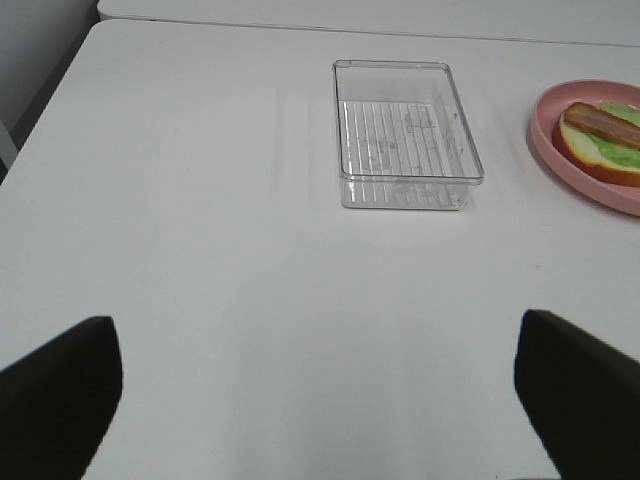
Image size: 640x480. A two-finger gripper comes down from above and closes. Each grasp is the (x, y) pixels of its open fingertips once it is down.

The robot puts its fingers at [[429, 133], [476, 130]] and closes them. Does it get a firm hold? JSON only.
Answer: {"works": true}

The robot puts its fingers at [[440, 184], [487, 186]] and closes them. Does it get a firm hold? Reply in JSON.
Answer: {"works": false, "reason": "off_balance"}

